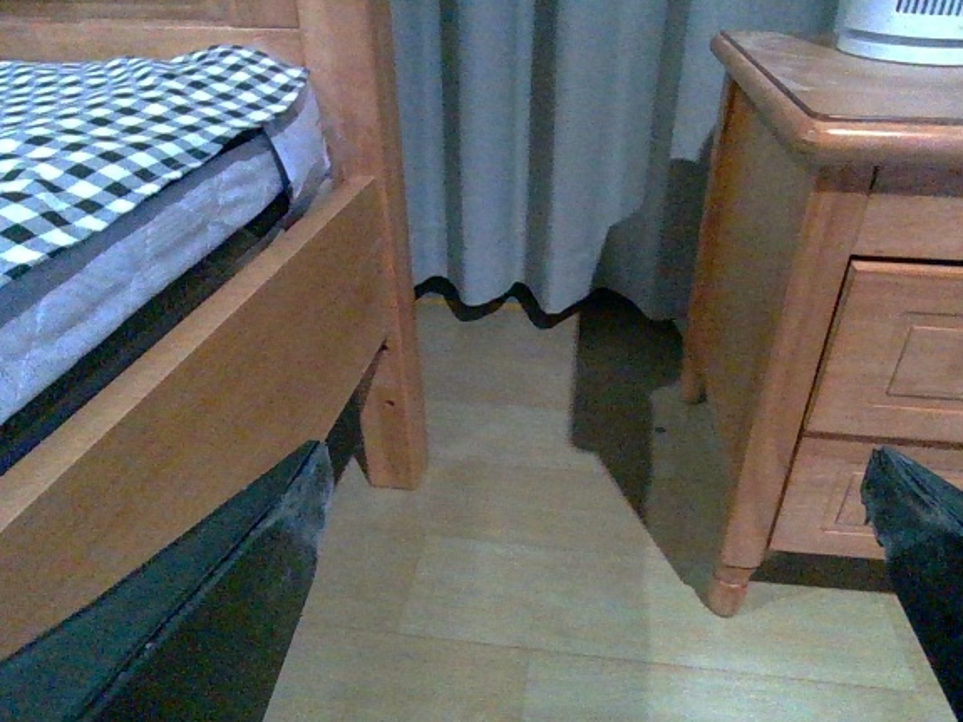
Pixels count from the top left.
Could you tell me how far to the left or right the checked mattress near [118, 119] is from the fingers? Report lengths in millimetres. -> 239 left
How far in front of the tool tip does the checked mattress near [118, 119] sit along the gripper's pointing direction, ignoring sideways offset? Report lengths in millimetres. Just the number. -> 298
